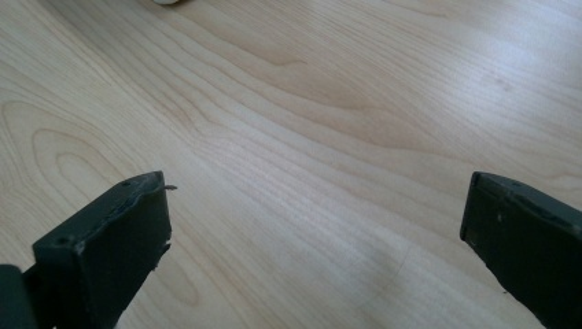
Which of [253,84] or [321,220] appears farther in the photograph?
[253,84]

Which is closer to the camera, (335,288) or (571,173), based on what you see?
(335,288)

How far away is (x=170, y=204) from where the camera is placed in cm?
13.8

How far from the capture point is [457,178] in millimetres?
147

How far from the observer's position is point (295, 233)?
0.439 ft

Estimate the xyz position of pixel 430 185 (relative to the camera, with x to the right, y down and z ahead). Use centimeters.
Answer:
(6.8, 1.1, 14.5)

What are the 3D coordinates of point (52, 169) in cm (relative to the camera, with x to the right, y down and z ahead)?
(-11.7, 0.3, 14.5)

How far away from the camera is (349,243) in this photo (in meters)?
0.13

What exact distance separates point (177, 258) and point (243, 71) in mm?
108

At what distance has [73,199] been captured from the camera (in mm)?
138

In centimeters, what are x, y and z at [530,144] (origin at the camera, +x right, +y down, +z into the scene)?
(12.7, -1.0, 15.7)

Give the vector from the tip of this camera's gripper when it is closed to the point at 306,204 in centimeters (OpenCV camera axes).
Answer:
(-0.1, 1.3, 2.7)

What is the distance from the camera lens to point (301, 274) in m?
0.13

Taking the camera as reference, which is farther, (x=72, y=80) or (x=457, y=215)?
(x=72, y=80)

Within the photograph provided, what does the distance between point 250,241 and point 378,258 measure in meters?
0.06

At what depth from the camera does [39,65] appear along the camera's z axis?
0.17 metres

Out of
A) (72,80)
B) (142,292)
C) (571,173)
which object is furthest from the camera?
(72,80)

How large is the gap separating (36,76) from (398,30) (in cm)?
22.2

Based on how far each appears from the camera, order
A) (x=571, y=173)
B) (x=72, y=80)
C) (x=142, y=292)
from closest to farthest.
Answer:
(x=142, y=292), (x=571, y=173), (x=72, y=80)

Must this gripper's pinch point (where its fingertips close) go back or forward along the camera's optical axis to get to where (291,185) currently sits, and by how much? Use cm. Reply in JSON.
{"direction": "forward", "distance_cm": 3.1}

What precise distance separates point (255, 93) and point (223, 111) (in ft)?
0.07

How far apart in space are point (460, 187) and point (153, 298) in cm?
14.8

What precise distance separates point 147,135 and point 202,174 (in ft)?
0.13

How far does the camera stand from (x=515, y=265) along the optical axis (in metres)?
0.07

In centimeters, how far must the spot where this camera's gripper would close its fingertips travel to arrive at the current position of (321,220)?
3.1

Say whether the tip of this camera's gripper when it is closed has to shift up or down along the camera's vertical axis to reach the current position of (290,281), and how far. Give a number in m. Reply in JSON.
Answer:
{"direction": "down", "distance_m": 0.043}

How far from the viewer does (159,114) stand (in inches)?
6.33
